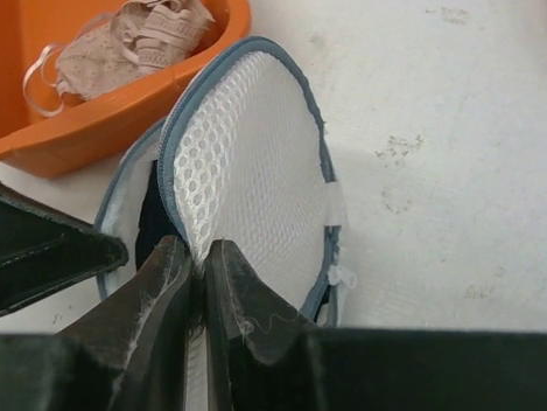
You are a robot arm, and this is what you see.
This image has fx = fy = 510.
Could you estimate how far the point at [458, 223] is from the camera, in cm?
about 40.0 centimeters
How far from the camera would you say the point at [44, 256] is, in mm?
about 254 millimeters
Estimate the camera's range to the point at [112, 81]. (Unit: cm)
about 46.6 centimeters
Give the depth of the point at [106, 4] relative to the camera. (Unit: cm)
about 55.9 centimeters
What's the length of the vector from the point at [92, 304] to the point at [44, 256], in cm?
about 18.3 centimeters
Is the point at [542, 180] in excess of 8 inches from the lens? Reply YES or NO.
YES
